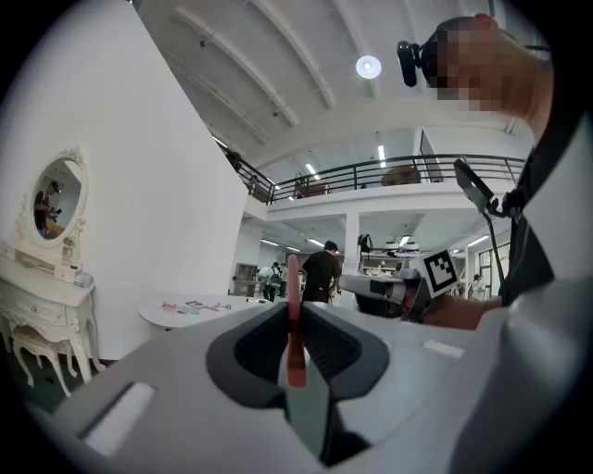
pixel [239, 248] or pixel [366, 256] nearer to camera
pixel [366, 256]
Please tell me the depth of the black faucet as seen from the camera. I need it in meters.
No black faucet in view, so I can't say.
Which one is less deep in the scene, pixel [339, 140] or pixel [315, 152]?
pixel [339, 140]
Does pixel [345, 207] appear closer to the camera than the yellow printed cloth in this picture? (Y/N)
I don't see any yellow printed cloth in this image.
